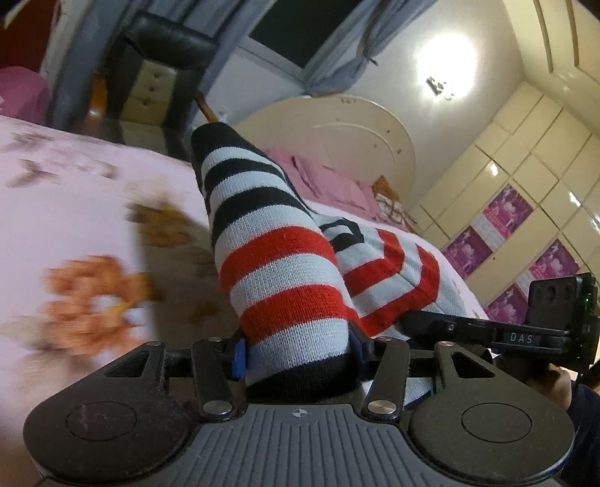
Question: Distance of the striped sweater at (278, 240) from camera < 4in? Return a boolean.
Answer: False

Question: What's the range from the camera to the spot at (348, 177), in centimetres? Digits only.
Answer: 205.6

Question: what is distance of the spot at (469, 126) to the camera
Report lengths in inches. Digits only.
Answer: 86.5

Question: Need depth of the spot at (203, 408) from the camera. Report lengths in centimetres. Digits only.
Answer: 6.0

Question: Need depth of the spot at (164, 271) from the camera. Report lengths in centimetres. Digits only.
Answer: 22.3

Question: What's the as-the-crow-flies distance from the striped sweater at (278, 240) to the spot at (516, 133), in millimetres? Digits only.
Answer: 3126

